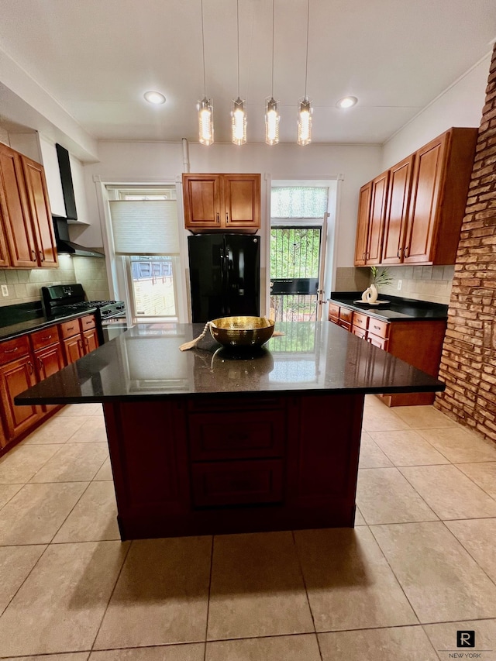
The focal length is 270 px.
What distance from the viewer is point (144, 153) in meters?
3.53

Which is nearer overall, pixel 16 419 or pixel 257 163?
pixel 16 419

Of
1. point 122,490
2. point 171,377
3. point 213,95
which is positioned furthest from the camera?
point 213,95

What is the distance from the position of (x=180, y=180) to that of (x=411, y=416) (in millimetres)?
3932

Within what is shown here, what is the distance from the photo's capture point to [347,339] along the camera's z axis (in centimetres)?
165

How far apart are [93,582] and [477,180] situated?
368 centimetres

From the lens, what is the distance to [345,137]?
3.45 meters

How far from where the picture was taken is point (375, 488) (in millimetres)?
1729

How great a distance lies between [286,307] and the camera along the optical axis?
4.27m

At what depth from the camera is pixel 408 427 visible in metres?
2.39

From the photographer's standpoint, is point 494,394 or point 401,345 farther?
point 401,345

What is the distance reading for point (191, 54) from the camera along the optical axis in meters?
2.09

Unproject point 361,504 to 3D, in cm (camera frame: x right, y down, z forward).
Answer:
(69, 106, 162)

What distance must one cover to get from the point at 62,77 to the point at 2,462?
324 cm

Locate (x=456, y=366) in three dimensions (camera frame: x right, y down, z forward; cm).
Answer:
(192, 34, 245)

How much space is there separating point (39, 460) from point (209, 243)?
2693 millimetres

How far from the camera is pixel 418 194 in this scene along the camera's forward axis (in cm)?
256

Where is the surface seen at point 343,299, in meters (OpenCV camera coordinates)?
(1.44, -0.47, 3.99)

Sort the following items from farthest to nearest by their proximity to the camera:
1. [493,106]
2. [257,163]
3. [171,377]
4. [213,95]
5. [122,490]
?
[257,163]
[213,95]
[493,106]
[122,490]
[171,377]

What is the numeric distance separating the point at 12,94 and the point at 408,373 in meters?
3.48

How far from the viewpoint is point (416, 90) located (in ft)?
8.38

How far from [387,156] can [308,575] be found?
14.7ft
